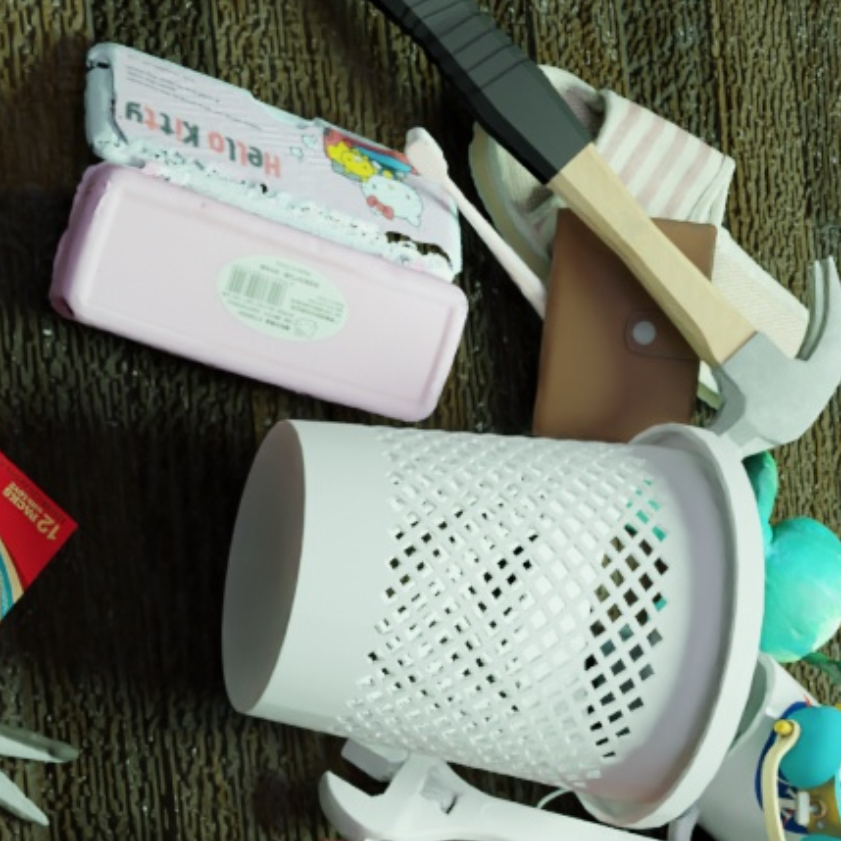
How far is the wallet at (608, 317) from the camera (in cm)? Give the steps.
Edges: (657, 223), (635, 436)
Actual size: about 11.2 cm
Size in pixels = sqrt((657 - 635)^2 + (436 - 223)^2) = 214 px
Focal length: about 1800 px
Distance from the camera = focal length * actual size / size in pixels = 1800 * 11.2 / 214 = 94.2 cm
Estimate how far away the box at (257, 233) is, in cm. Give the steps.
Edges: (80, 180), (468, 307)
Actual size: about 19.4 cm
Size in pixels = sqrt((468 - 80)^2 + (307 - 180)^2) = 408 px
Distance from the camera = focal length * actual size / size in pixels = 1800 * 19.4 / 408 = 85.6 cm
